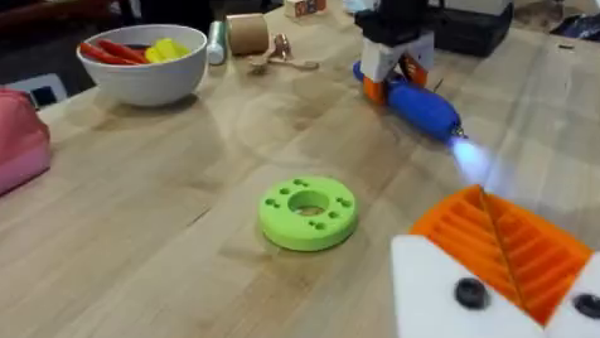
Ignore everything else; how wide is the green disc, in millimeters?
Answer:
84 mm
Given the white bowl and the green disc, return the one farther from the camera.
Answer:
the white bowl
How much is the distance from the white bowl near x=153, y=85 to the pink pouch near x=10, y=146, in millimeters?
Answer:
160 mm
